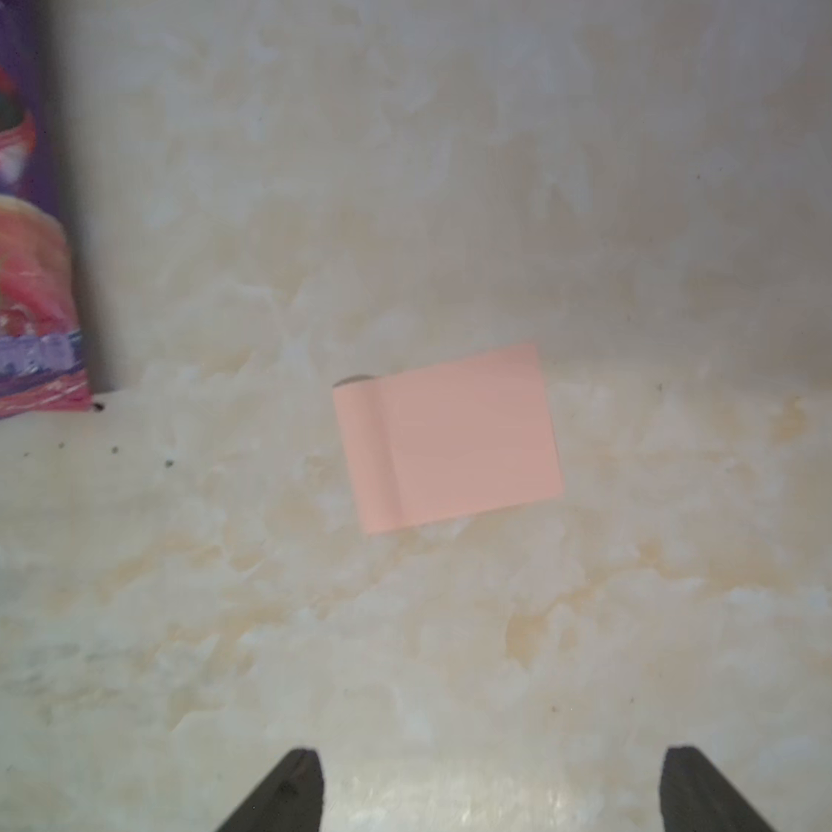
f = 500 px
* **the pink sticky note lateral side relative to the gripper:** left
* **remaining stroke from fingertips to the pink sticky note:** 10.5 cm
